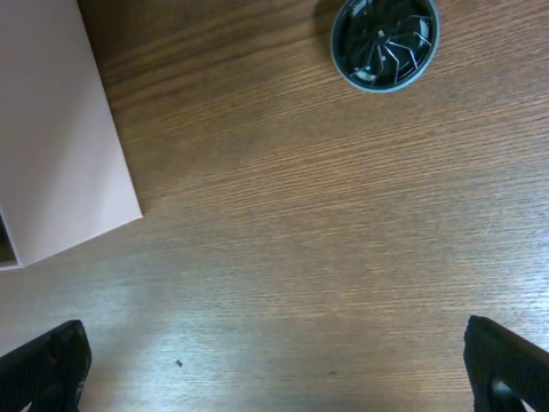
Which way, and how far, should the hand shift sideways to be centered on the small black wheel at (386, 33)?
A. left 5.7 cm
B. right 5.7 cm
B
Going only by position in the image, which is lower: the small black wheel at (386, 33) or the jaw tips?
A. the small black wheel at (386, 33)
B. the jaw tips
B
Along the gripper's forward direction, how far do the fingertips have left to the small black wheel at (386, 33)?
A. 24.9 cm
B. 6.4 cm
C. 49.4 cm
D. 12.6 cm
D
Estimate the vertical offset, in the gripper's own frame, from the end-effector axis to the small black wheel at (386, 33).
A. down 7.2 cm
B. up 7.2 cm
B
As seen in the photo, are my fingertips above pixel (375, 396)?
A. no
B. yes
B
